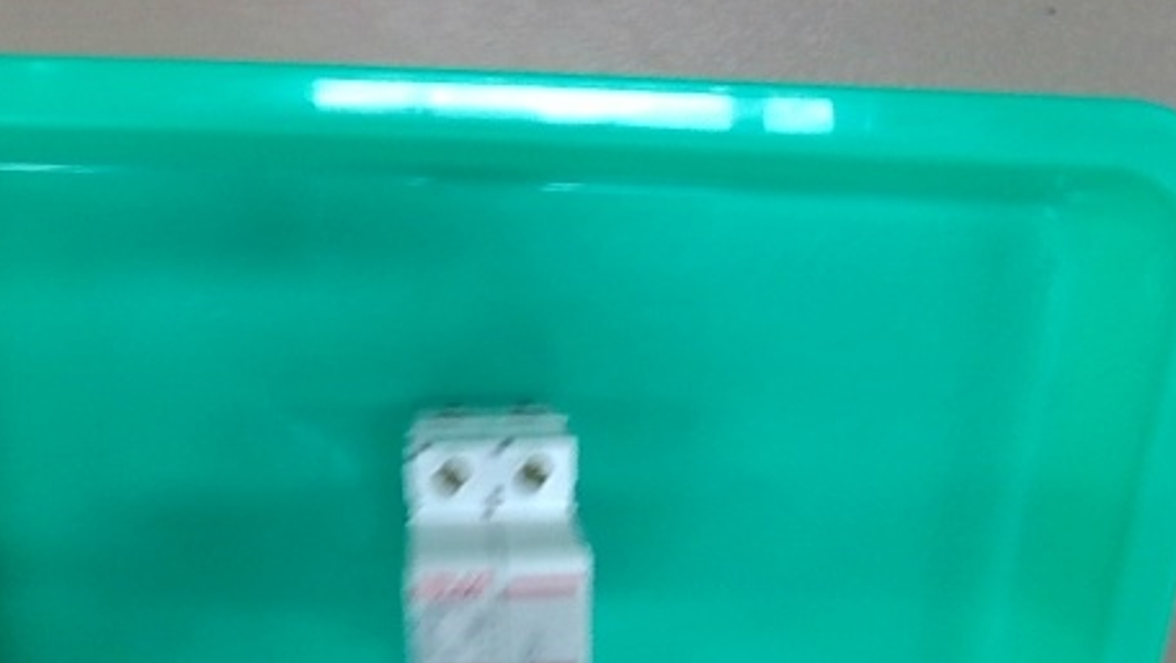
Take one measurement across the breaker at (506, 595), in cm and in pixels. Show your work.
Actual size ≈ 3.6 cm
Edge pixels: (406, 595), (589, 595)
Size in the image = 589 − 406 = 183 px
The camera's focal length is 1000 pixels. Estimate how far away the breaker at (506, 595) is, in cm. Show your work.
Distance = focal length × actual size ÷ size in the image = 1000 × 3.6 ÷ 183 = 19.7 cm
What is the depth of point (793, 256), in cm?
24.5
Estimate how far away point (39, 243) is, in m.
0.244
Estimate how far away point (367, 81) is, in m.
0.204
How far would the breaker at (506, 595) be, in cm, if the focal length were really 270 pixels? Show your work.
Distance = focal length × actual size ÷ size in the image = 270 × 3.6 ÷ 183 = 5.3 cm
